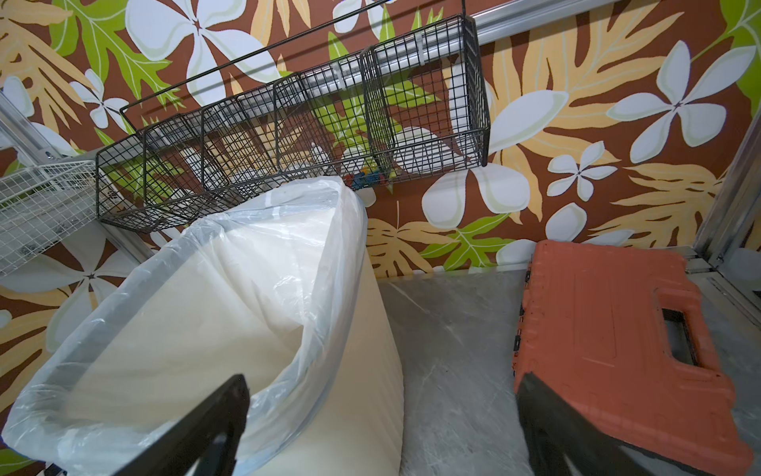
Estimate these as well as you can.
Compared with the jaws, is the orange tool case at column 610, row 330 on the left or the right?
Right, I think.
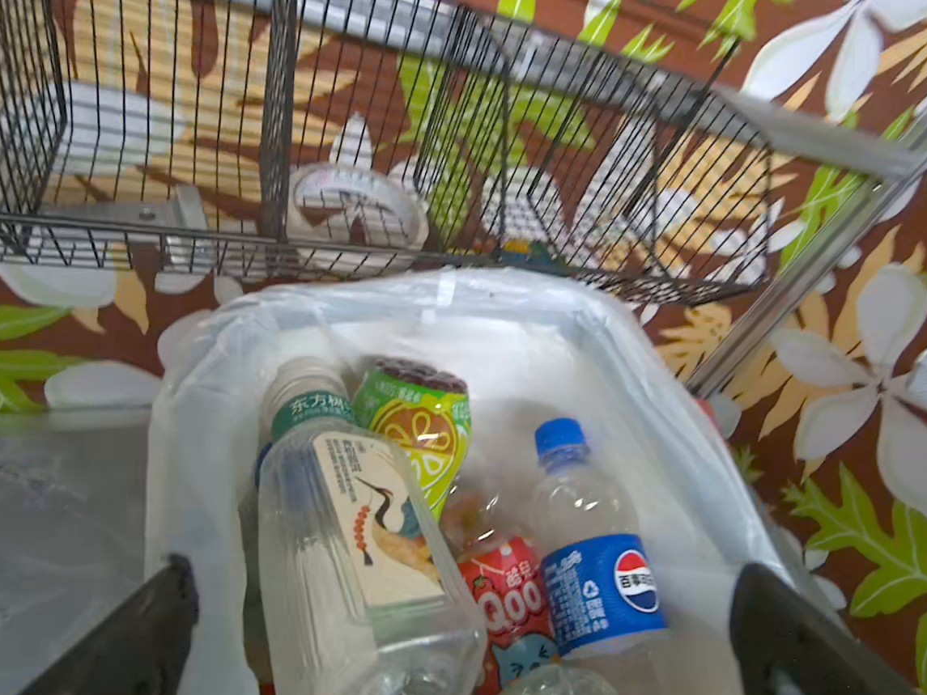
Compared with the jaws, is the blue-label bottle at column 603, row 594 on the left or the right?
Right, I think.
